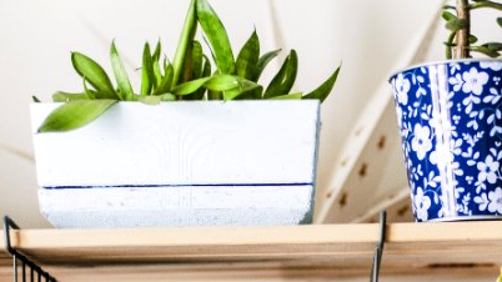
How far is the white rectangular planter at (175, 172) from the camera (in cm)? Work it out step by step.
Endpoints: (34, 165), (317, 163)
True size ≈ 25.3 cm
Apparent size = √((317 - 34)² + (165 - 163)²) = 283 px
Focal length ≈ 1310 px
Distance from the camera = focal length × true size / apparent size = 1310 × 25.3 / 283 = 117.1 cm
